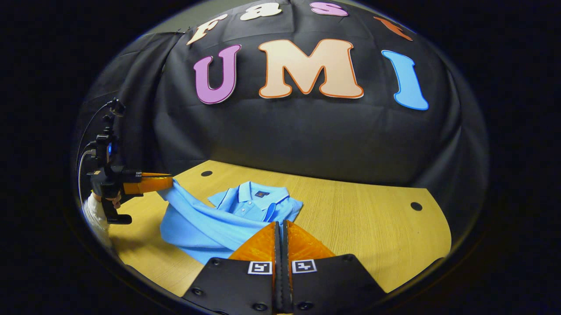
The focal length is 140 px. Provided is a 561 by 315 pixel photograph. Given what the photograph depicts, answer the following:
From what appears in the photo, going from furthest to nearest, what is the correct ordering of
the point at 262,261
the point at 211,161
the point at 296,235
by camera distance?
the point at 211,161
the point at 296,235
the point at 262,261

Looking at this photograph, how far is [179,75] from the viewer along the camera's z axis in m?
0.470

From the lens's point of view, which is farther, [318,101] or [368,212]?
[318,101]

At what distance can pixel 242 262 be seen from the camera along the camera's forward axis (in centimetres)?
6.0

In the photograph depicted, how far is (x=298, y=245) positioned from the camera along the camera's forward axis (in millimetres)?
90

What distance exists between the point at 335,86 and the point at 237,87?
365 millimetres

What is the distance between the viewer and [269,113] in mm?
487

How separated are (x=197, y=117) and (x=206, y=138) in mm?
135

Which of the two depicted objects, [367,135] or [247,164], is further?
[247,164]

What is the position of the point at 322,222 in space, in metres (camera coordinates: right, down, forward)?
(0.101, 0.170, 0.305)

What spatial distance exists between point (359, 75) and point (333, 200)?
48.2 cm

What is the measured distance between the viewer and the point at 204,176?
1.789 feet

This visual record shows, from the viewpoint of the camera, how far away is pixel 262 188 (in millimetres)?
473

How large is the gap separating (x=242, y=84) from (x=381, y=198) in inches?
27.25

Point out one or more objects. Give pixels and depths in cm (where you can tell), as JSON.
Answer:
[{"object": "collar", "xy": [258, 192], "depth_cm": 45.1}, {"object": "white sleeve", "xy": [97, 212]}, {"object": "shirt", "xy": [206, 223]}, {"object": "table", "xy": [372, 227], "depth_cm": 25.9}]

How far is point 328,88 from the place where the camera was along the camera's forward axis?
0.391 meters

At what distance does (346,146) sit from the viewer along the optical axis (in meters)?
0.451

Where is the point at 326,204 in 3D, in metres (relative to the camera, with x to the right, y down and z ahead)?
(0.132, 0.141, 0.378)
